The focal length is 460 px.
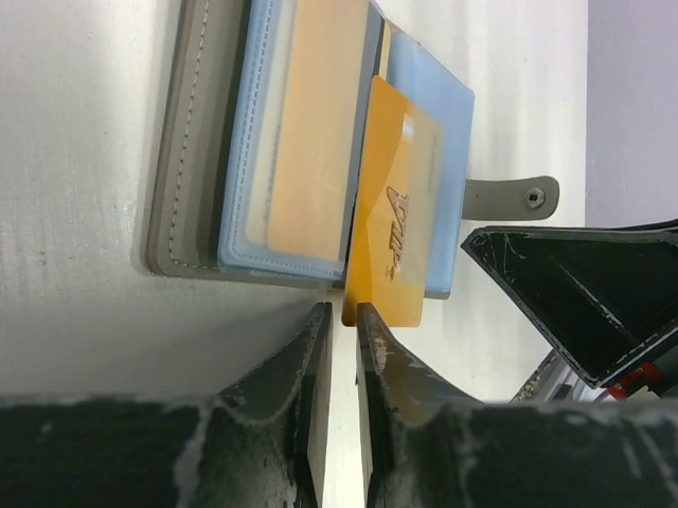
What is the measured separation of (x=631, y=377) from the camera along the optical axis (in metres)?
0.17

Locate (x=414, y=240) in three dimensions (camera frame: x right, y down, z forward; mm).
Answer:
(30, -5, 184)

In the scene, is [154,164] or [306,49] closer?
[154,164]

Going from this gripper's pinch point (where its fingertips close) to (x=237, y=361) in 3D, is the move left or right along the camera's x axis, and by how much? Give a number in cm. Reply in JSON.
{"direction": "left", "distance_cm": 2.9}

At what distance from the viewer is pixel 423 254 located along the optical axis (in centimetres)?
19.0

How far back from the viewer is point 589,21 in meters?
0.59

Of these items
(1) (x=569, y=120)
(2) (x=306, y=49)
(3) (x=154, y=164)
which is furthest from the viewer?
(1) (x=569, y=120)

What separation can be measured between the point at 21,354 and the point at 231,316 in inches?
1.92

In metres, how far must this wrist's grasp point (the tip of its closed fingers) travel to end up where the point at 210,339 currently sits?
0.05

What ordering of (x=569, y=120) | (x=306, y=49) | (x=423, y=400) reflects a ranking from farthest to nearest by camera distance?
(x=569, y=120)
(x=306, y=49)
(x=423, y=400)

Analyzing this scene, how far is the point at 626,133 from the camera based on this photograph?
1.932 feet

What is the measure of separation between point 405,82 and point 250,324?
10.5 cm

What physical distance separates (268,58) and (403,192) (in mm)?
77

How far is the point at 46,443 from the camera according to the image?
0.103ft

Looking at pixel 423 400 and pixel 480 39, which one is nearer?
pixel 423 400

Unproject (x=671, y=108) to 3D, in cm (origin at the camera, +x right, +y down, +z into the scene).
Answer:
(41.5, -18.2, 55.8)

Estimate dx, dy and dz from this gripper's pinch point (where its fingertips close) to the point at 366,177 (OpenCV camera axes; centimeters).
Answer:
(0.8, -4.5, 0.5)

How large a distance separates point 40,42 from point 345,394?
0.464ft

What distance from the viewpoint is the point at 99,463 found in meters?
0.03

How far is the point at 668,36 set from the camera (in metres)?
0.55

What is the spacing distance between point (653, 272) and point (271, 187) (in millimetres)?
149

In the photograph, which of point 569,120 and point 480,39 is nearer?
point 480,39

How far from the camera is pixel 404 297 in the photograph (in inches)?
7.02

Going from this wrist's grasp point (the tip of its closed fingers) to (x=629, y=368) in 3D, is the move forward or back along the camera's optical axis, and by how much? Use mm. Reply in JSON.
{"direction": "forward", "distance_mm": 23}

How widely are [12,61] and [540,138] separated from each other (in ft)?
1.25

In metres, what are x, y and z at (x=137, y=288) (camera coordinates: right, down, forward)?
(-0.045, 0.008, 0.102)

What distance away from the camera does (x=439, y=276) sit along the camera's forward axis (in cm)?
20.4
